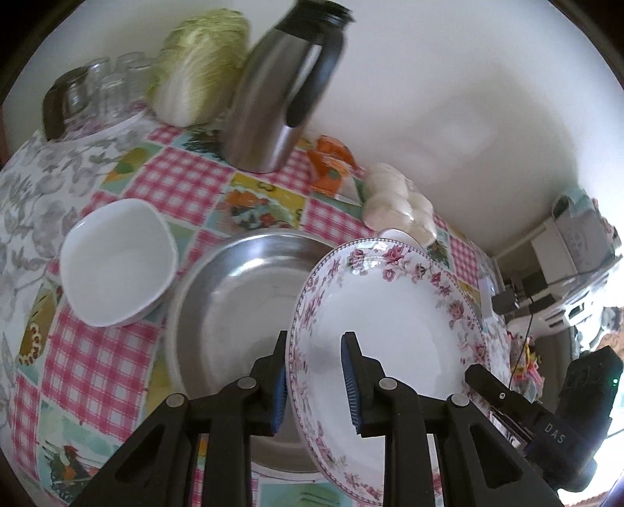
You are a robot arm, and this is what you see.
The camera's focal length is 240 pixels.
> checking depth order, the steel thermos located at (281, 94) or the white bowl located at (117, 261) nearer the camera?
white bowl
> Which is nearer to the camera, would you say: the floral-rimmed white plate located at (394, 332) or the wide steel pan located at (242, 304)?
floral-rimmed white plate
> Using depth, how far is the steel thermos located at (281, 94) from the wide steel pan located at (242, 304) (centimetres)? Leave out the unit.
24.9
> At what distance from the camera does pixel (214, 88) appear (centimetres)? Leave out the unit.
24.2
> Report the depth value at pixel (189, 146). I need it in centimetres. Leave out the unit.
29.4
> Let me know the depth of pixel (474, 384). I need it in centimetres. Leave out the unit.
14.4
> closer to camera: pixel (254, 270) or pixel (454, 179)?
pixel (254, 270)
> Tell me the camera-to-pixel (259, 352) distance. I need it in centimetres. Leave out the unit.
19.8
